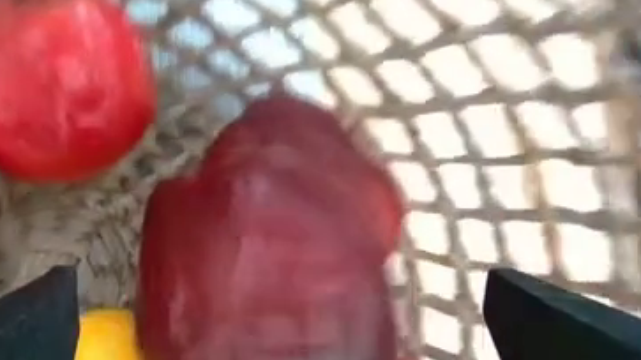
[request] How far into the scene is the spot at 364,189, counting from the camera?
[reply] 21.0 centimeters
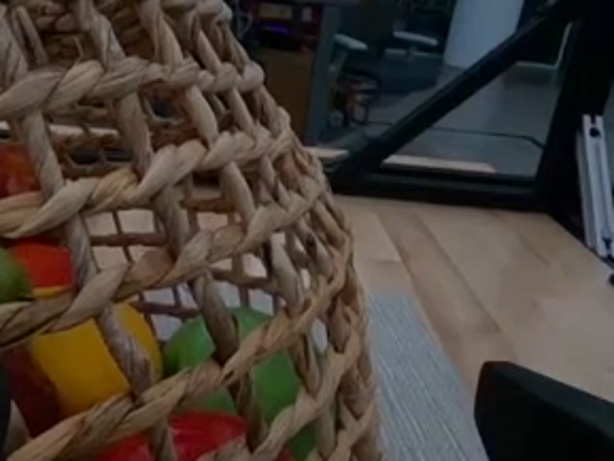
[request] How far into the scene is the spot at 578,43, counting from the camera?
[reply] 73.8 centimeters
